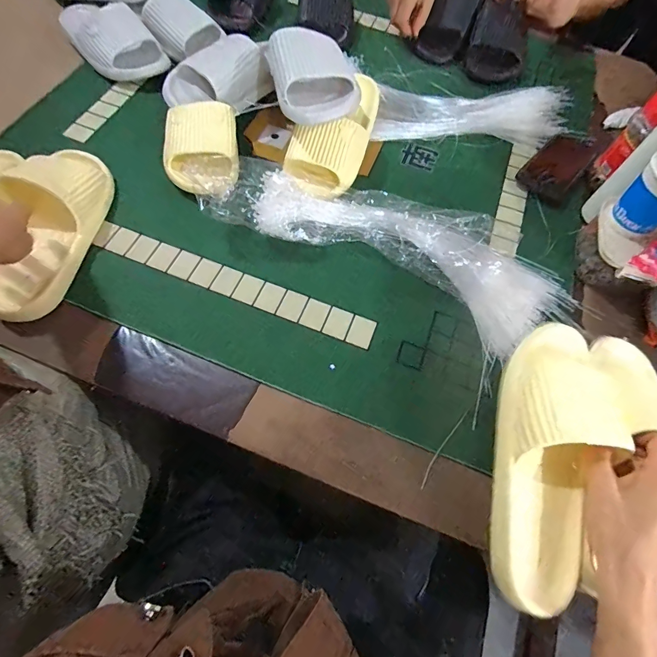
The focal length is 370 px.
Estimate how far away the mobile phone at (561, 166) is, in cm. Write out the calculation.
Edges: (585, 138), (539, 200)
True size across the view ≈ 12.7 cm
Size in the image = √((585 - 539)² + (200 - 138)²) = 77 px
Distance from the camera = focal length × true size / size in the image = 370 × 12.7 / 77 = 61.0 cm
